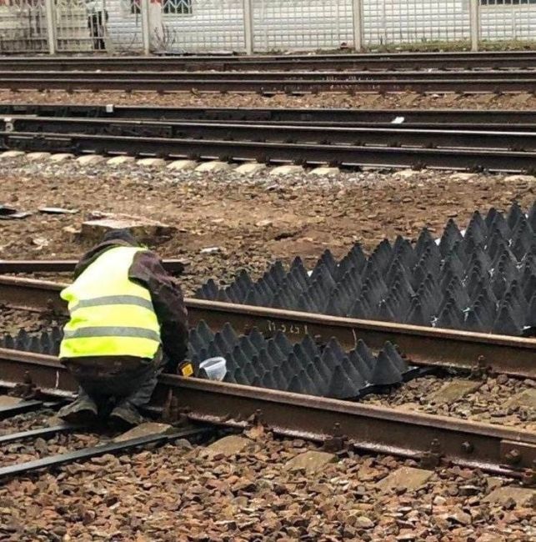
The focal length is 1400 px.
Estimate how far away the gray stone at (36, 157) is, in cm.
1620.3
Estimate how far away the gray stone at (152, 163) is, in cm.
1507.0
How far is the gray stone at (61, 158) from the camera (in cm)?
1595.3
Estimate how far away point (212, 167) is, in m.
14.51
